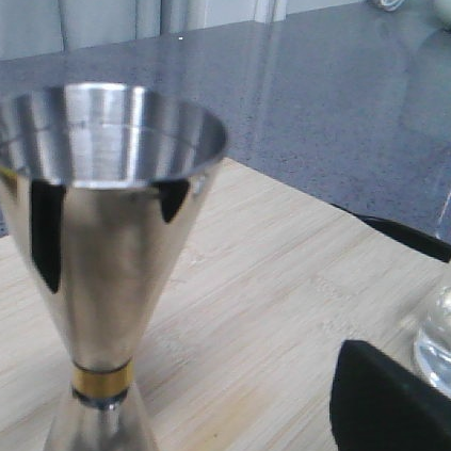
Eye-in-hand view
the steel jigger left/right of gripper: Left
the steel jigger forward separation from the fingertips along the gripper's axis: 1.1 cm
